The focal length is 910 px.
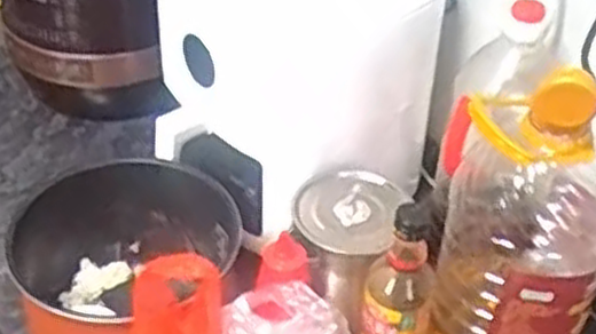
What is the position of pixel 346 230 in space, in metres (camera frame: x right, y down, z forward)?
(0.051, 0.067, 0.948)

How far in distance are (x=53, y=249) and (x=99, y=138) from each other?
0.303 metres

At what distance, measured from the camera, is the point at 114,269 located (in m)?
1.076

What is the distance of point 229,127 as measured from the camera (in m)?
1.075

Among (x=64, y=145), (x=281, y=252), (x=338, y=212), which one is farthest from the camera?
(x=64, y=145)

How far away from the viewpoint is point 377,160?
1.060m

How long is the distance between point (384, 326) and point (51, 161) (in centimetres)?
64.4

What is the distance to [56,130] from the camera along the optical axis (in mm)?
1336

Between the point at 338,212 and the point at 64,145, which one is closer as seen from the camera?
the point at 338,212

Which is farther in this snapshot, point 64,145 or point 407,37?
point 64,145

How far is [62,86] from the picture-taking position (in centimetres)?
134.1

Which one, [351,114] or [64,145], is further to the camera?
[64,145]

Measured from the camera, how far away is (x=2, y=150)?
1309 mm

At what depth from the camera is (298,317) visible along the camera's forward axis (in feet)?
2.797

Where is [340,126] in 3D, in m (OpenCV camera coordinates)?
(0.047, -0.045, 1.002)

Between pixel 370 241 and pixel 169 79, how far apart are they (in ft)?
0.987

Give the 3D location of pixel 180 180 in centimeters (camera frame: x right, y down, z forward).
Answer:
(-14.0, 1.6, 107.3)

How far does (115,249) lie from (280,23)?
0.333 meters

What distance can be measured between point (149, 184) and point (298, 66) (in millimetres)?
224

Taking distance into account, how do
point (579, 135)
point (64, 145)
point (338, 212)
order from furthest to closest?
point (64, 145) → point (338, 212) → point (579, 135)

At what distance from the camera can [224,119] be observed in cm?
107.0

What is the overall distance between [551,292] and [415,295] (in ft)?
0.405

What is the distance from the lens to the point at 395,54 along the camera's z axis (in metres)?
0.998
